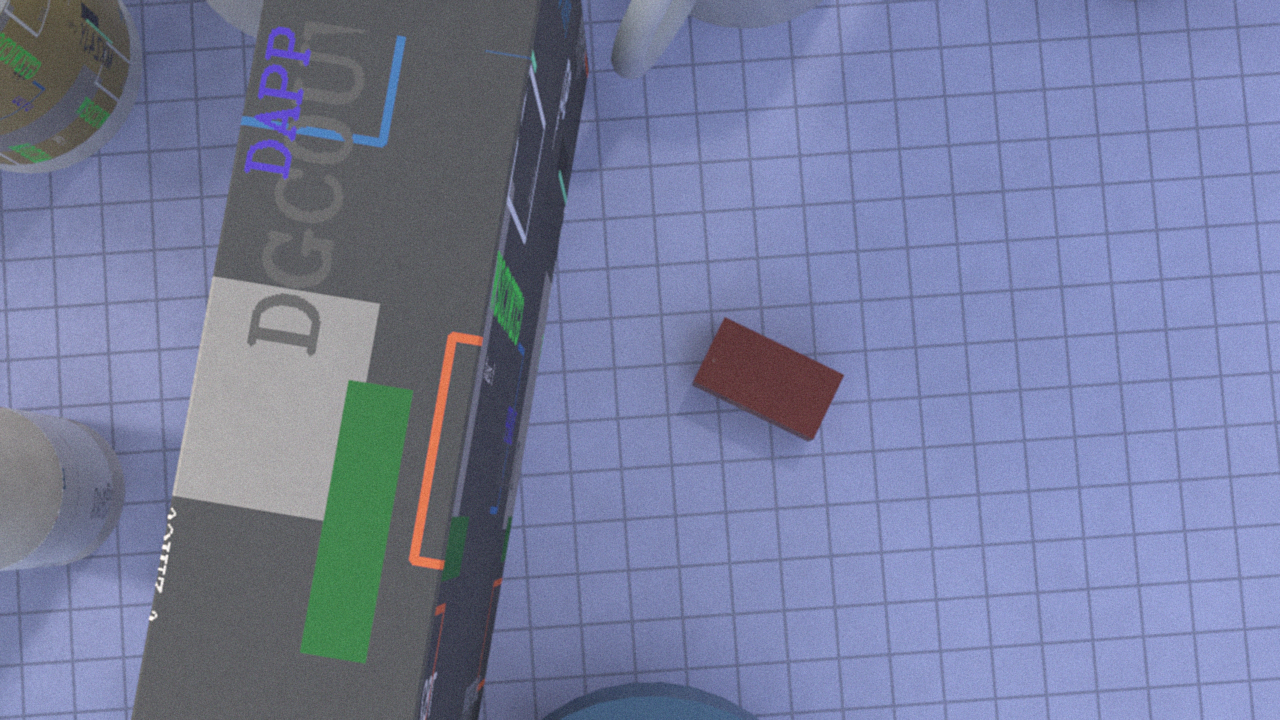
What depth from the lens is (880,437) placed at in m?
0.603

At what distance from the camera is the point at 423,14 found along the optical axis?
0.413m

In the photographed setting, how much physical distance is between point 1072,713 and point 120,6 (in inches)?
14.41

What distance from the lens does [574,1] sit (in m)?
0.506

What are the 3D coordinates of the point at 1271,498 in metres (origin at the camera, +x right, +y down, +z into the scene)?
(0.196, 0.043, 0.602)

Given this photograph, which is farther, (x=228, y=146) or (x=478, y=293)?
(x=228, y=146)

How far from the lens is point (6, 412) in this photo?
527 millimetres

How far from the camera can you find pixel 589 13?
0.614m

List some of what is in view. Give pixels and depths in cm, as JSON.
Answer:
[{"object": "block", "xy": [768, 380], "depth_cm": 58.5}]

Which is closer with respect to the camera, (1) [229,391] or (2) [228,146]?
(1) [229,391]

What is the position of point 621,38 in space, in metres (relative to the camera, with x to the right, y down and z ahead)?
(-0.005, -0.090, 0.546)

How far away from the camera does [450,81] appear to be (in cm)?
41.2

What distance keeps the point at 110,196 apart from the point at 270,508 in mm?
238

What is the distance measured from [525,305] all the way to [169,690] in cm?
15.2

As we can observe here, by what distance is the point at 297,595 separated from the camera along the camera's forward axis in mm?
403

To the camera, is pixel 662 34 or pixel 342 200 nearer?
pixel 342 200

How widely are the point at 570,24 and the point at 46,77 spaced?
150 mm

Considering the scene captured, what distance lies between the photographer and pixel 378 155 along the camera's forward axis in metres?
0.411
